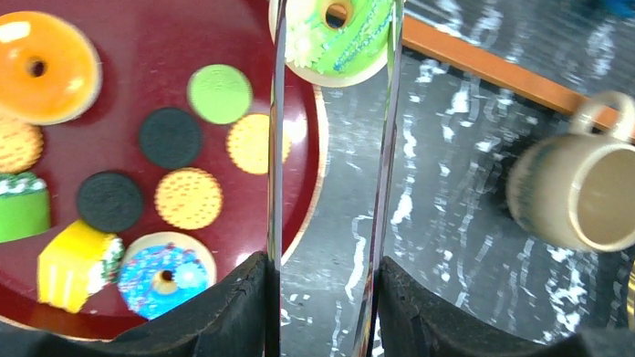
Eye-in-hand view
<question>If the robot was trying to centre the red plate seen at (x=162, y=34), did its aim overshoot to the right? Answer in JSON.</question>
<answer>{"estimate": "yes"}</answer>
<question>If only the left half of the picture were kept, would the dark cookie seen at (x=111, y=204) be cropped out? Answer in JSON.</question>
<answer>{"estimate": "no"}</answer>
